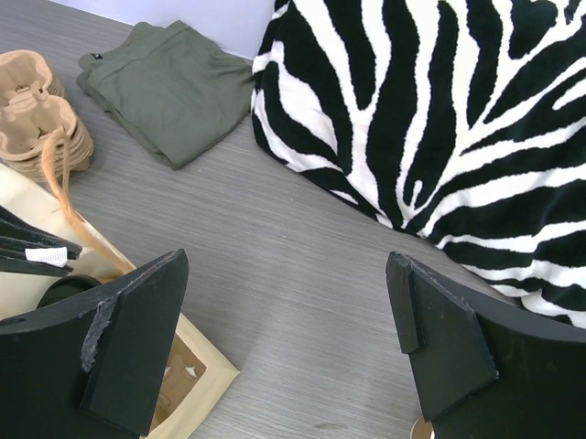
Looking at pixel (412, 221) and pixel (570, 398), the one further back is pixel (412, 221).
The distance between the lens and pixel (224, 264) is 51.0 centimetres.
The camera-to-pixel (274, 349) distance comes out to 46.8 centimetres.
